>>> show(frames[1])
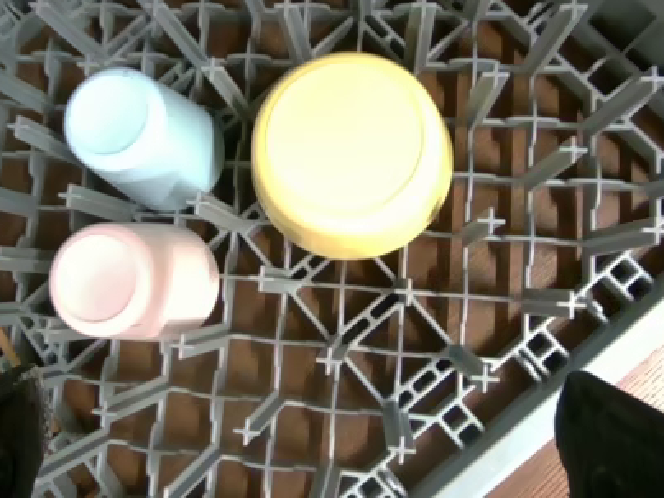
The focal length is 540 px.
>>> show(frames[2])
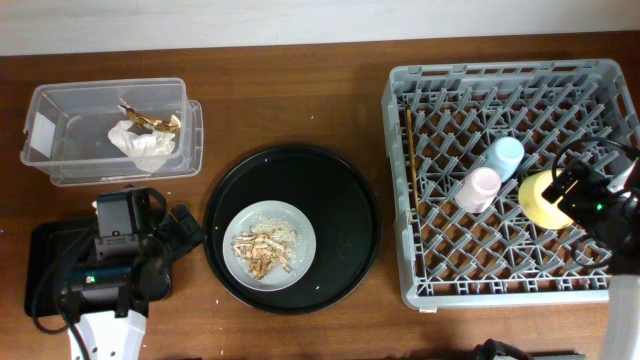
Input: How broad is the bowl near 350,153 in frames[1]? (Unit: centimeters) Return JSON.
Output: {"answer_cm": 10.6}
